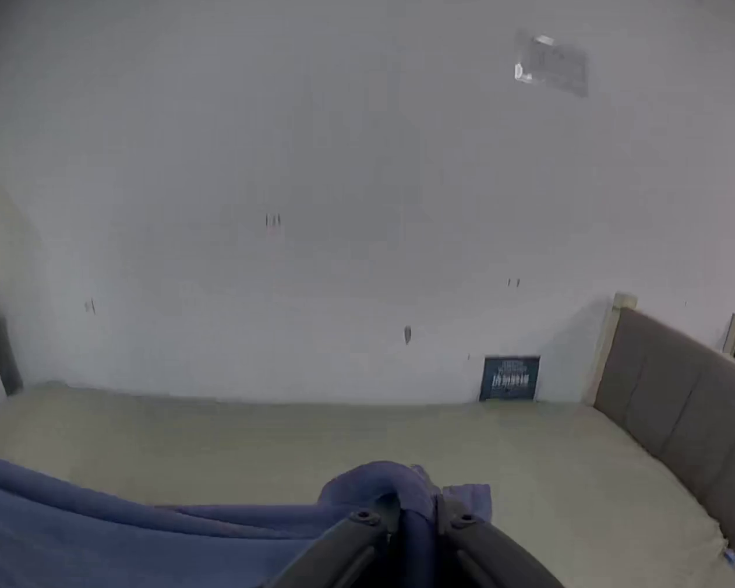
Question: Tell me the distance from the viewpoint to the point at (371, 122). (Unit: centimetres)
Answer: 71.5 centimetres.

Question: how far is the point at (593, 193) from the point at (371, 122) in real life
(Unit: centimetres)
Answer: 60.4 centimetres.

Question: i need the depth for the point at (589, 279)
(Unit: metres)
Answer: 0.795 metres.

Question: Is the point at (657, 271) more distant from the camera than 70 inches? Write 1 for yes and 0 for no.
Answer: 0

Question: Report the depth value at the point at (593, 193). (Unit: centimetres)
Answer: 74.0 centimetres.

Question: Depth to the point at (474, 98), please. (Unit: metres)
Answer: 0.698 metres.

